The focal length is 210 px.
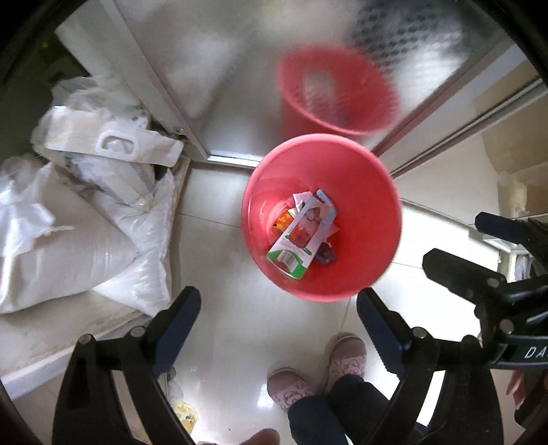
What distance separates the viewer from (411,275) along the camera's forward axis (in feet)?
1.330

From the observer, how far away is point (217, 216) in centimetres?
39.0

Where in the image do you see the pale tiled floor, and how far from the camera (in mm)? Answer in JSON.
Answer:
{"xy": [240, 335], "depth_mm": 373}

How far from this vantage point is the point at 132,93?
180 mm

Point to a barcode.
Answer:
(287, 261)

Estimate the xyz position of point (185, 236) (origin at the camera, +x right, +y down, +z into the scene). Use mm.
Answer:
(-178, 13, 381)

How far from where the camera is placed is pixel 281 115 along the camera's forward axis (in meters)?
0.232

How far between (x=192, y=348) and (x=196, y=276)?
0.533 feet

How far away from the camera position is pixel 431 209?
1.292 feet

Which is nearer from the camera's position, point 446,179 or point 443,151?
point 443,151

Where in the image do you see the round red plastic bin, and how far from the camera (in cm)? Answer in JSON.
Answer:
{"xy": [370, 219], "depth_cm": 29.1}

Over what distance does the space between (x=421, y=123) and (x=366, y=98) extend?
0.232 ft

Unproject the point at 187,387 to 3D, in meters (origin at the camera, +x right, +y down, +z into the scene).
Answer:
(-0.208, 0.368, 0.350)

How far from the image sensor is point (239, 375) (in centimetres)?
36.1

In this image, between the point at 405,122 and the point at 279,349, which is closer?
the point at 405,122

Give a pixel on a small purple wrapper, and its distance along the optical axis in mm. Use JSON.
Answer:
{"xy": [327, 256], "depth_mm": 328}

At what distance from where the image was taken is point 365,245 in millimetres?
293

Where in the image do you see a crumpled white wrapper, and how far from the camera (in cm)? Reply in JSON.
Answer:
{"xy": [300, 200], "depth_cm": 33.6}

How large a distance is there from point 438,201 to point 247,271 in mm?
424

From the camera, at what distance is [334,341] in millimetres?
384

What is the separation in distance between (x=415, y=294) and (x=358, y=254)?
0.261 metres
